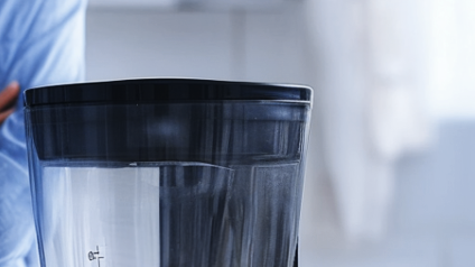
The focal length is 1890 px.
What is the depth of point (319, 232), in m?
2.574
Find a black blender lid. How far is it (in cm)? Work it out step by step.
Pixel: (163, 91)
Endpoints: (25, 94), (310, 91)
Apparent size = √((310 - 25)² + (94 - 91)²) = 285 px
Physical size ≈ 17.4 cm
Distance = focal length × physical size / apparent size = 1890 × 17.4 / 285 = 115.4 cm
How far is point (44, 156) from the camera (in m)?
1.215
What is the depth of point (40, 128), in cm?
120.3
